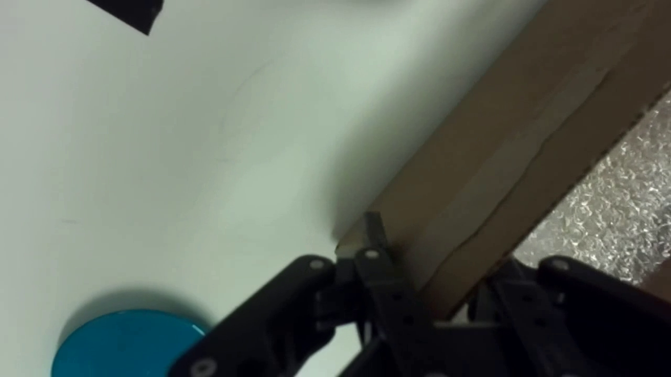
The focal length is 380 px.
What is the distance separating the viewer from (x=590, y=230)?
20.5 centimetres

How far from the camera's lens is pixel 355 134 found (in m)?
0.208

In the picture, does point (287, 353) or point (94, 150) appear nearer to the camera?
point (287, 353)

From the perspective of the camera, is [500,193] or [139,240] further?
[139,240]

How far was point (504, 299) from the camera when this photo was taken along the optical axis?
96mm

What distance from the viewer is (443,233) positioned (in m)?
0.125

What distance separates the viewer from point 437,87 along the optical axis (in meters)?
0.206

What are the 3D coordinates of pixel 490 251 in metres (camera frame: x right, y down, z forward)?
(0.042, 0.017, 0.106)

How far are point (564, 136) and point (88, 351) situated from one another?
25.5 cm

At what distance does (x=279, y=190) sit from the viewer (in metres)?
0.212

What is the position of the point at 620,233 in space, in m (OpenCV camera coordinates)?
(0.155, 0.024, 0.210)

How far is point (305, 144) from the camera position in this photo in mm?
206

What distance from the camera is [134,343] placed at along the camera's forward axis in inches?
8.70

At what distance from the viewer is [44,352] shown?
0.727 ft

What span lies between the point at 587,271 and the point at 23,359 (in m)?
0.285

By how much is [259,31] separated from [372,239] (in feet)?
0.387

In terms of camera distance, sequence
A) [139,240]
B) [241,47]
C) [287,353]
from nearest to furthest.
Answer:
[287,353]
[241,47]
[139,240]

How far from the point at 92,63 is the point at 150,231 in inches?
3.47

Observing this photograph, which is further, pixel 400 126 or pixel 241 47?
pixel 400 126

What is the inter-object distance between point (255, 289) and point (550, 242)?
0.164 metres

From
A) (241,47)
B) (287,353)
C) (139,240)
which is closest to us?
(287,353)

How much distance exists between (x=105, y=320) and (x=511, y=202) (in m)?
0.220

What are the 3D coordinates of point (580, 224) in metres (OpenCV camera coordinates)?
(0.129, 0.018, 0.204)
